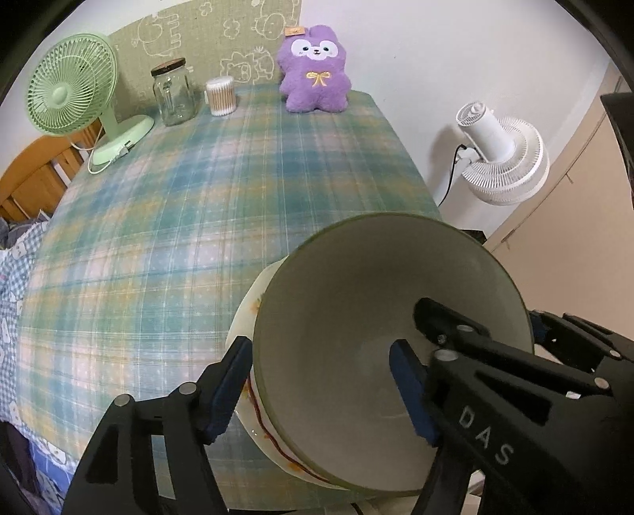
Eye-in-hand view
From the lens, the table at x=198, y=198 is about 0.273 m away.
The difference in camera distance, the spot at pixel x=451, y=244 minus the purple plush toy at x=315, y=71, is -0.218 m.
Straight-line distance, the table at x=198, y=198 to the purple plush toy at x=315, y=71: 0.313 m.
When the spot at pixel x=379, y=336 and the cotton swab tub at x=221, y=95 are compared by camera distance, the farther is the cotton swab tub at x=221, y=95.
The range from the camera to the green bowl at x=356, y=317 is 0.123 m.
